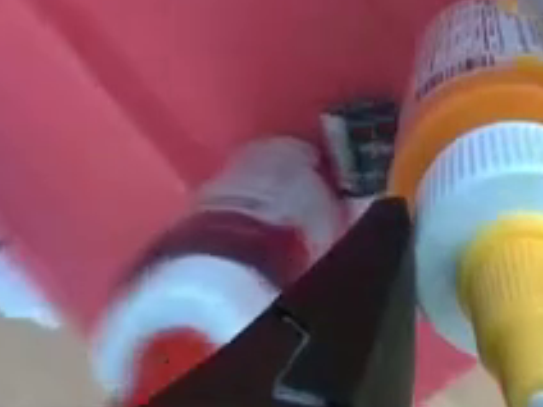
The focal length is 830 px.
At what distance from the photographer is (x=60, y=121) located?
0.242 meters

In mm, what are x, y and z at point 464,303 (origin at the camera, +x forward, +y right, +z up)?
(97, 23, -12)

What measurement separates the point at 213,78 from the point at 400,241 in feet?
0.479

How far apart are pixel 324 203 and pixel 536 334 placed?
0.119 meters

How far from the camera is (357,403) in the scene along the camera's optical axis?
0.211 ft

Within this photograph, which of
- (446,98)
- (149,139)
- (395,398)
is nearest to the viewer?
(395,398)

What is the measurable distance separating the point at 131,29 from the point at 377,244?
15.6cm

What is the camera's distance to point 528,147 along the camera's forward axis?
0.098 meters

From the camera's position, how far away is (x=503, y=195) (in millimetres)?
96

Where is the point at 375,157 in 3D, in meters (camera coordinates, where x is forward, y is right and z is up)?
(0.207, 0.026, 0.011)

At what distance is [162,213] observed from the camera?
243 millimetres

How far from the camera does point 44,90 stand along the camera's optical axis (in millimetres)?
240

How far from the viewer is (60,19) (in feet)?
0.767

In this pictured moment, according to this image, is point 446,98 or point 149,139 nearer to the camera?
point 446,98

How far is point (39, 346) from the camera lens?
0.260 metres

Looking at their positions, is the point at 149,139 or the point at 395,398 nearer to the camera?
the point at 395,398

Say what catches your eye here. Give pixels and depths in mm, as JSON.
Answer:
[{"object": "orange-bodied food coloring bottle", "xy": [510, 200], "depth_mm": 96}, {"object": "red-and-white bottle", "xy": [206, 275], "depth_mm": 142}]
